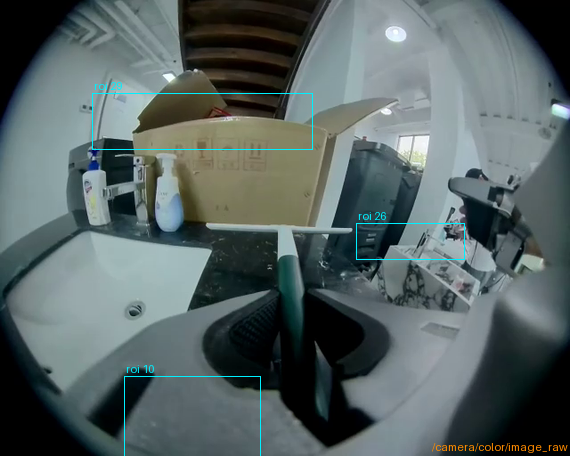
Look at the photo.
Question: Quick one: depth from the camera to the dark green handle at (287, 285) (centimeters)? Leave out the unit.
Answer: 10.8

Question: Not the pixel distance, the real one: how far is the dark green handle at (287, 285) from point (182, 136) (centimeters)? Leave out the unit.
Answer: 35.9

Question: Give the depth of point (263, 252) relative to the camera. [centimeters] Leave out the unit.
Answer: 26.4

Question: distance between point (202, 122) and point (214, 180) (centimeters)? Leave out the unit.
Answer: 13.3

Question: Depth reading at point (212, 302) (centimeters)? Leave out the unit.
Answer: 13.7

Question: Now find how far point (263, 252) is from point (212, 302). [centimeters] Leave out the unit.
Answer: 13.9

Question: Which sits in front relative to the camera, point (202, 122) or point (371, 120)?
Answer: point (202, 122)

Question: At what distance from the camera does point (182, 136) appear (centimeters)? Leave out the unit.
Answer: 21.7

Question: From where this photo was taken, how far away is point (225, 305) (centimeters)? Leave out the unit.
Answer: 7.6

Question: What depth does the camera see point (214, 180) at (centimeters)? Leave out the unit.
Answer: 28.5

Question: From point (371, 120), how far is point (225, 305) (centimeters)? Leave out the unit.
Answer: 657.2

